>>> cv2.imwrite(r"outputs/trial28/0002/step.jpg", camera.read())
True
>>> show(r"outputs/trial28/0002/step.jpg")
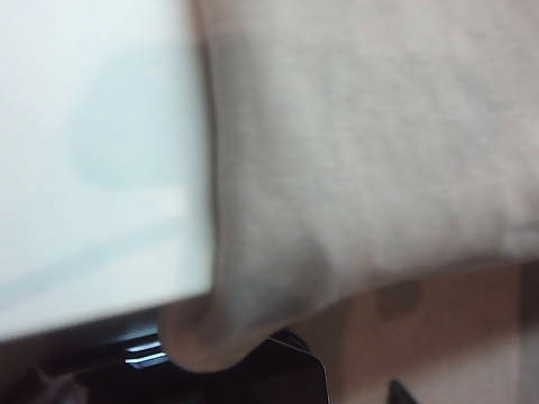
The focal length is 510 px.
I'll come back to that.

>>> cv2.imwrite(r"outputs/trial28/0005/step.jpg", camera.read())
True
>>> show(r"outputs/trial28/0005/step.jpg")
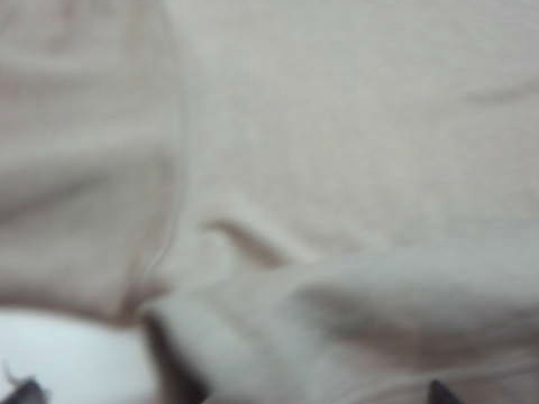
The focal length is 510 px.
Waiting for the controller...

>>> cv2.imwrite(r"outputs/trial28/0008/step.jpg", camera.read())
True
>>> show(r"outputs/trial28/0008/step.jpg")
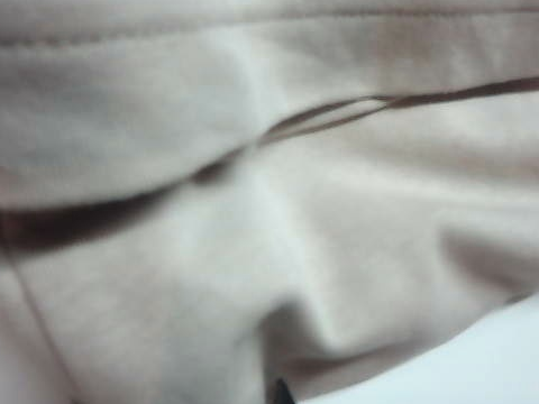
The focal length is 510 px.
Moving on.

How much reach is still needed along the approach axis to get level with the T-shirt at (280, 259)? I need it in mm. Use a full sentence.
In the pointing direction, the distance still to close between the jaws and the T-shirt at (280, 259) is 17 millimetres.
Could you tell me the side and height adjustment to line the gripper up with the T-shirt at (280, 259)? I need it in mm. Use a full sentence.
You point straight at the T-shirt at (280, 259) after moving 9 millimetres right and 19 millimetres up.
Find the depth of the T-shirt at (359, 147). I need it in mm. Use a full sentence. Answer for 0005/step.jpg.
The camera is separated from the T-shirt at (359, 147) by 235 millimetres.
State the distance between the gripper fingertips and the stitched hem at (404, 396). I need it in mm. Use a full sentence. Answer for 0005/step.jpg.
From the end effector fingertips to the stitched hem at (404, 396) it is 102 millimetres.
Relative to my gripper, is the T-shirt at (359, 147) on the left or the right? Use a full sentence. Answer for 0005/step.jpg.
Compared with the jaws, the T-shirt at (359, 147) is off to the right.
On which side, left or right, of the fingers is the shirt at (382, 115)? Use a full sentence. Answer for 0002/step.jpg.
In the photo, the shirt at (382, 115) is found to the right of the gripper.
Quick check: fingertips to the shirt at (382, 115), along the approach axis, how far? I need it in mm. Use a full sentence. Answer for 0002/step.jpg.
The approach depth from the fingertips to the shirt at (382, 115) is about 48 millimetres.
